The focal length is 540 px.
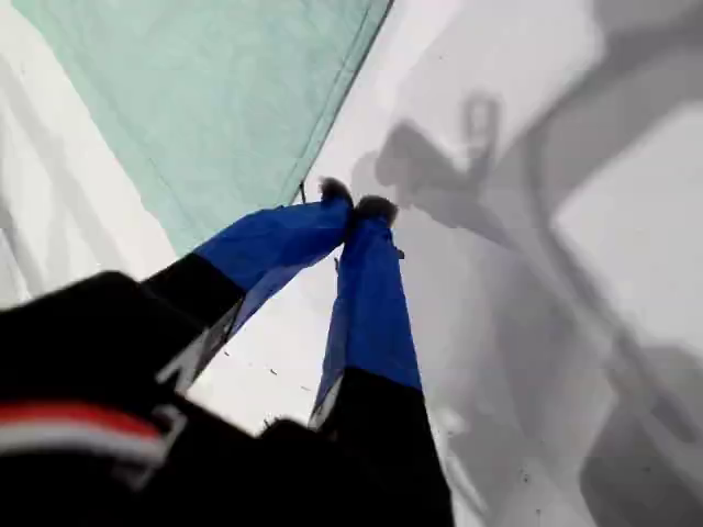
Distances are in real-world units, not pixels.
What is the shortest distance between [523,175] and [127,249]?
0.276 meters

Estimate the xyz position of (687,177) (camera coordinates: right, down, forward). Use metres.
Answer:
(0.067, -0.017, 0.108)

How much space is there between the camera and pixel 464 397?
176mm

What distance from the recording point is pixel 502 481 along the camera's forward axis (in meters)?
0.174

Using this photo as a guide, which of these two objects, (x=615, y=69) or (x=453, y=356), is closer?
(x=615, y=69)

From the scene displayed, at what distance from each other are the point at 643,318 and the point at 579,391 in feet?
0.101

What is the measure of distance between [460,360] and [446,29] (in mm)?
97

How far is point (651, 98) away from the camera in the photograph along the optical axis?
10.7 centimetres

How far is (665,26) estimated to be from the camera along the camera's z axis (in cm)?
10.1

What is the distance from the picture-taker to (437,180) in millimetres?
155

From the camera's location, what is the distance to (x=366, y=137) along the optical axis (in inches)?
6.69

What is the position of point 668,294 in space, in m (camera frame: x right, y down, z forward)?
(0.070, 0.007, 0.120)

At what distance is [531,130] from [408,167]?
41 mm

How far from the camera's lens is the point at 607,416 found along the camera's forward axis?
14.4 cm

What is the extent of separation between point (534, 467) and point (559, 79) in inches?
4.50

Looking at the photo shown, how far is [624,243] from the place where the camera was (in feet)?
0.402

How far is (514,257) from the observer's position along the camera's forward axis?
14.6cm

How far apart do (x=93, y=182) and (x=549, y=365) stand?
0.306m

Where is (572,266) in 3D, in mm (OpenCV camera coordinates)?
(56, 1, 135)
